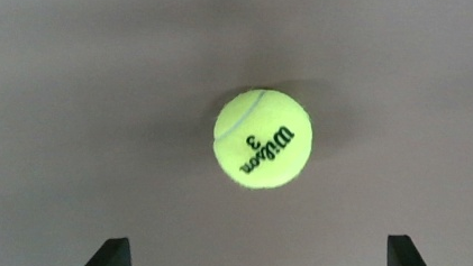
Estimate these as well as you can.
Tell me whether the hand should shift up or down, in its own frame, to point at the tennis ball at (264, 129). Up
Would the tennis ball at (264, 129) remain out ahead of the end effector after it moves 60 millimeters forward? Yep
